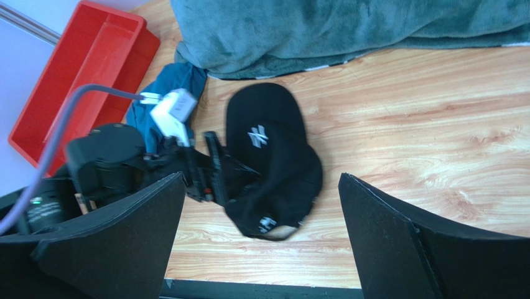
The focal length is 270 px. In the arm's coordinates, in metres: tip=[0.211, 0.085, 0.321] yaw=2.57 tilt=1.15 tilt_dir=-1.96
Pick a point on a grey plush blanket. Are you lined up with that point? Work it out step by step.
Grey plush blanket: at (254, 38)
Where the gripper would land if it went straight down: (337, 201)
Offset right in the image ≈ -0.110 m
Offset up in the image ≈ 0.272 m
Image right, in the arm's axes = (cos(yaw), sin(yaw)) = (cos(2.57), sin(2.57)) = (-0.841, 0.541)
Image up, in the arm's axes = (-sin(yaw), cos(yaw)) = (-0.541, -0.841)
Move = offset right × image right + offset up × image up = -0.110 × (-0.841, 0.541) + 0.272 × (-0.541, -0.841) = (-0.055, -0.288) m
Goal = tip + move = (0.211, 0.085) + (-0.055, -0.288) = (0.156, -0.203) m
Distance to move = √((-0.055)² + (-0.288)²) = 0.293 m
Lined up (within 0.02 m)? 0.293 ≥ 0.02, so no
